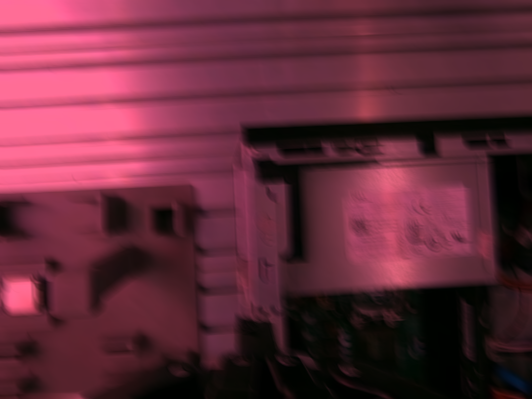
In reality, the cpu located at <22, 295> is 34 millimeters wide.
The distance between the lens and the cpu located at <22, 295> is 354 millimeters.
